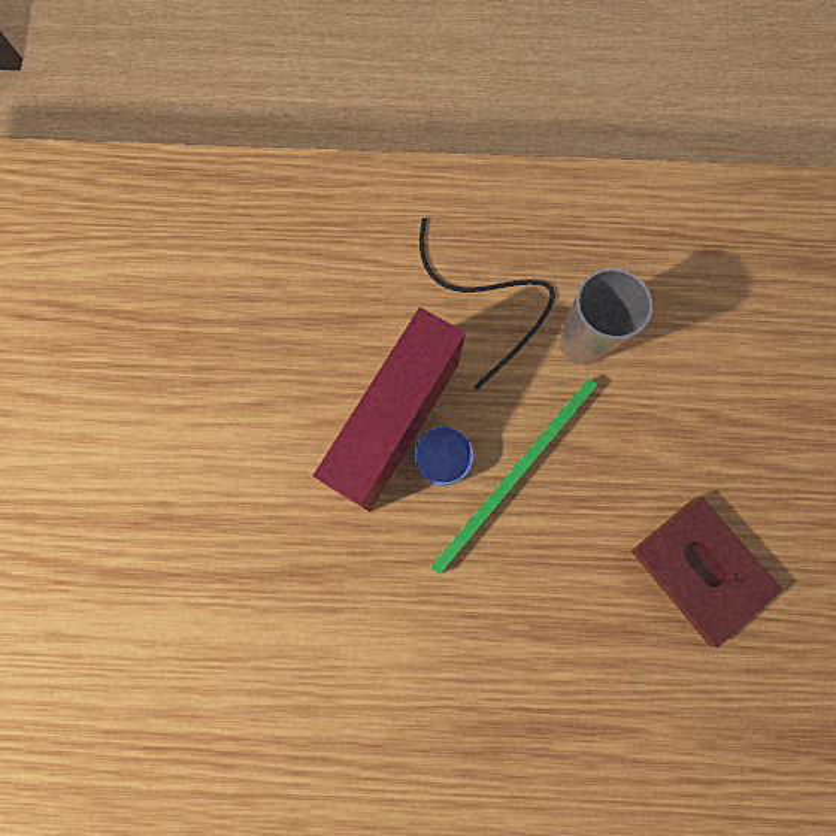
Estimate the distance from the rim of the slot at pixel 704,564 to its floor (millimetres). 12mm
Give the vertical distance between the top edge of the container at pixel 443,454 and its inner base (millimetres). 26mm
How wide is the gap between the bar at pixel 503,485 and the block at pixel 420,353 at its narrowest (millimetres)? 82mm
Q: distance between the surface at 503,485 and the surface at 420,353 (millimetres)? 165mm
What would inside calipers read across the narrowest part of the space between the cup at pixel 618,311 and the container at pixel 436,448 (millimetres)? 144mm
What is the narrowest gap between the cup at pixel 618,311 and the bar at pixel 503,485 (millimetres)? 18mm
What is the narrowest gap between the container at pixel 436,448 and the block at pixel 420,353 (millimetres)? 8mm
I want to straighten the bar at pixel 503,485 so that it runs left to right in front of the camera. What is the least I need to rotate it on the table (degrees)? 49°
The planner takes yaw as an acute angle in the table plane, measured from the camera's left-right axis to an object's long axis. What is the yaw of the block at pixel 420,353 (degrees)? 59°
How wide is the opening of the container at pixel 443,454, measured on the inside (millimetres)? 56mm
